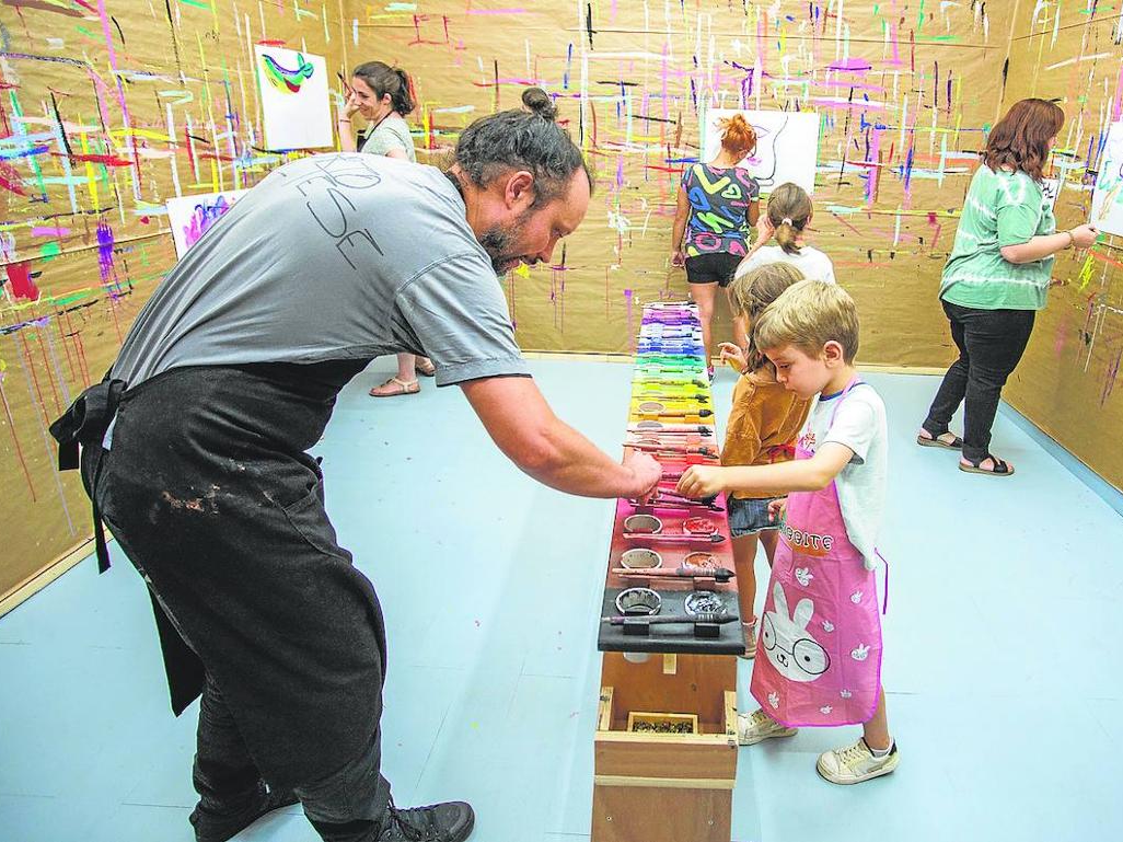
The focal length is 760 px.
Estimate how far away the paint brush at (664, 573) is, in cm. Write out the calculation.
Edge pixels: (609, 571), (734, 575)
Actual size across the view: about 22.4 cm
Size in pixels = sqrt((734 - 609)^2 + (575 - 571)^2) = 125 px
Distance from the camera = focal length * actual size / size in pixels = 760 * 22.4 / 125 = 136.2 cm
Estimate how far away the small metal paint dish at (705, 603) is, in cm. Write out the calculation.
Edge pixels: (684, 603), (724, 603)
Actual size across the view: about 6.8 cm
Size in pixels = 724 - 684 = 40 px
Distance from the camera = focal length * actual size / size in pixels = 760 * 6.8 / 40 = 129.2 cm
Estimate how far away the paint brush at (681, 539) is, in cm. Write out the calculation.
Edge pixels: (623, 538), (727, 538)
Actual size across the view: about 20.4 cm
Size in pixels = 727 - 623 = 104 px
Distance from the camera = focal length * actual size / size in pixels = 760 * 20.4 / 104 = 149.1 cm
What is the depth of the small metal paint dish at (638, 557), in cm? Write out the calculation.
Edge pixels: (619, 558), (662, 558)
Actual size across the view: about 7.9 cm
Size in pixels = 662 - 619 = 43 px
Distance from the camera = focal length * actual size / size in pixels = 760 * 7.9 / 43 = 139.6 cm
